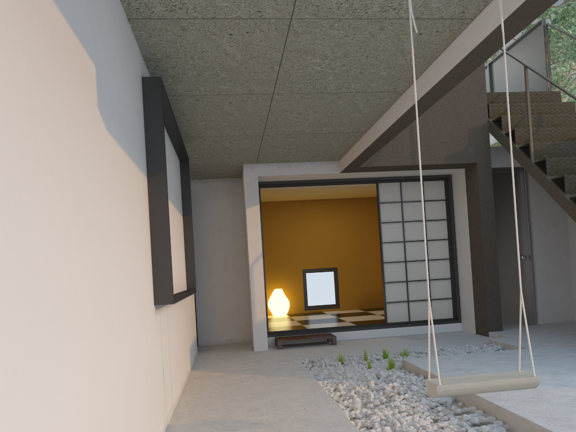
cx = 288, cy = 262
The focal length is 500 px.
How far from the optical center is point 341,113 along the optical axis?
4.14 metres

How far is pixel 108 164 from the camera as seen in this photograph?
1851 millimetres

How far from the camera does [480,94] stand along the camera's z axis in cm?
584

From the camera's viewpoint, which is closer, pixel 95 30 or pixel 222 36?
pixel 95 30

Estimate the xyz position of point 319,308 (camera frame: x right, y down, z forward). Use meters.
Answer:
(0.57, 0.83, 9.08)

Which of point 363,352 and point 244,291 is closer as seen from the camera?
point 363,352

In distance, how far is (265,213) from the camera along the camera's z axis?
9001 mm

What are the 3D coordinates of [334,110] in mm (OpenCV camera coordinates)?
(382, -1240, 4039)

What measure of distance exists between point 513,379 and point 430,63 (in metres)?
2.09

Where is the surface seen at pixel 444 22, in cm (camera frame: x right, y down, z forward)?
(84, -129, 267)

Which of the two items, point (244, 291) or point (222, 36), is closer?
point (222, 36)

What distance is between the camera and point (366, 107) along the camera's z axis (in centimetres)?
400

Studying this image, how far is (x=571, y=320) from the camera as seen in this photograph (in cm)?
624

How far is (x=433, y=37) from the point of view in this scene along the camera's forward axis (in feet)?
9.31

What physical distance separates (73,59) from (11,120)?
1.88 ft

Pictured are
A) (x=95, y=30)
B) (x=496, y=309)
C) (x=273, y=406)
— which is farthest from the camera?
(x=496, y=309)

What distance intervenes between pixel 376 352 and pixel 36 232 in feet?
14.0

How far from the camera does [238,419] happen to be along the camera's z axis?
3.09m

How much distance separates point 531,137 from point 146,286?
4327mm

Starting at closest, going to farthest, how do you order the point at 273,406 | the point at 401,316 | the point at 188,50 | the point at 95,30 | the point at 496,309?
1. the point at 95,30
2. the point at 188,50
3. the point at 273,406
4. the point at 496,309
5. the point at 401,316

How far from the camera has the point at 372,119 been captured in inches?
171

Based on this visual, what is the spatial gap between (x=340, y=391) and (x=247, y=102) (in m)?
2.29

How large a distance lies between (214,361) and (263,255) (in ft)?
5.25
